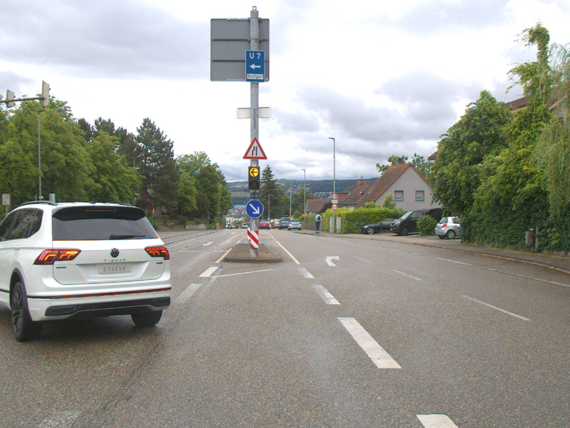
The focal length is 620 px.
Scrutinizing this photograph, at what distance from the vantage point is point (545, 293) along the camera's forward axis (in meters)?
12.5

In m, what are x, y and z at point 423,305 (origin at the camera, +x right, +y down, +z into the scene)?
(2.35, 1.48, 10.47)

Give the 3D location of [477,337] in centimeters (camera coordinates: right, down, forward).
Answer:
(243, 149, 779)

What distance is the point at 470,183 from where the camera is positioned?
3404cm

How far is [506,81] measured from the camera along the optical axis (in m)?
25.9

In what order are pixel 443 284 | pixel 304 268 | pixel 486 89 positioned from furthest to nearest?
1. pixel 486 89
2. pixel 304 268
3. pixel 443 284

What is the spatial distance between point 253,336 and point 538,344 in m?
3.46

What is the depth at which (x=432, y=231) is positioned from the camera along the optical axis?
152 ft

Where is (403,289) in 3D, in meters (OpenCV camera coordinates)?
(2.50, 1.50, 12.97)

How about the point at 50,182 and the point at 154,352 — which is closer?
the point at 154,352

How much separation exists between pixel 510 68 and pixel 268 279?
55.3ft

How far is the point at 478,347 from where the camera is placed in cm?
724

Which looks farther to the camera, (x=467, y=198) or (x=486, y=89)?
(x=486, y=89)

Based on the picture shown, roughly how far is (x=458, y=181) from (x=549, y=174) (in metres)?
13.0

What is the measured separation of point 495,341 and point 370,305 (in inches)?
120

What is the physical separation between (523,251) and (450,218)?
15.1 meters

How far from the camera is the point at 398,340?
7544mm

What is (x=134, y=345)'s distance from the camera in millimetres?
6996

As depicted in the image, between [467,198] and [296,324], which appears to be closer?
[296,324]

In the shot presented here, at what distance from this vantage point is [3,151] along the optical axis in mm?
41808

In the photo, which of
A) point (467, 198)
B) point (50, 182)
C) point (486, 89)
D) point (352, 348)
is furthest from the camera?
point (50, 182)

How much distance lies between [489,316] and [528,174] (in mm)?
17851

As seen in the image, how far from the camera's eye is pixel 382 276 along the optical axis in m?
15.6
